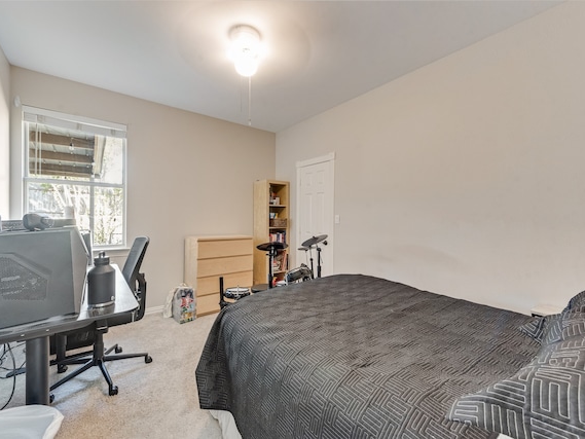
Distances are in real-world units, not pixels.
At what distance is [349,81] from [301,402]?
2.91m

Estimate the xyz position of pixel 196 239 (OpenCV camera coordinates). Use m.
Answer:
(-1.21, 0.24, 3.27)

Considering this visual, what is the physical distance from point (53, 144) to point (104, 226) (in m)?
1.00

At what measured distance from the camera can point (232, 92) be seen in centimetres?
300

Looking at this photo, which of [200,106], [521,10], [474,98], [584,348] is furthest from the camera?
[200,106]

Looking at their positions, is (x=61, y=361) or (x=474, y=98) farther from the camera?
(x=474, y=98)

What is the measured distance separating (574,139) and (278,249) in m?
2.44

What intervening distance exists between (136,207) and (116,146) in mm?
762

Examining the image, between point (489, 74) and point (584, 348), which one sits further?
point (489, 74)

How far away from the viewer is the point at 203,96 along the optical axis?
3.08m

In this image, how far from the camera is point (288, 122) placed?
159 inches

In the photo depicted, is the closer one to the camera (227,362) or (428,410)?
(428,410)

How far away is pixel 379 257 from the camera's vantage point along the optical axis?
2936 millimetres

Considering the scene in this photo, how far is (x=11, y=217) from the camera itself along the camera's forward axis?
97.7 inches

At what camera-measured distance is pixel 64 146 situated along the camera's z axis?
2815mm

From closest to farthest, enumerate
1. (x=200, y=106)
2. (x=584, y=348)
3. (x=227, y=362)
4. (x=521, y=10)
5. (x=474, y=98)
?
(x=584, y=348)
(x=227, y=362)
(x=521, y=10)
(x=474, y=98)
(x=200, y=106)

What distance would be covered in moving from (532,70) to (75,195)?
14.2 feet

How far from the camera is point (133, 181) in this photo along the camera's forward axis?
123 inches

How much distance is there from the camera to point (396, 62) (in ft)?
8.18

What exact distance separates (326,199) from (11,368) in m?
3.42

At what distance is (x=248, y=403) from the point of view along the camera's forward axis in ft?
3.68

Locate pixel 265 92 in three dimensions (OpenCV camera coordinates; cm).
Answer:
(-31, -147, 303)

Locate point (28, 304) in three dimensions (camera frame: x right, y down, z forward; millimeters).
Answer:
(-1010, 326, 972)
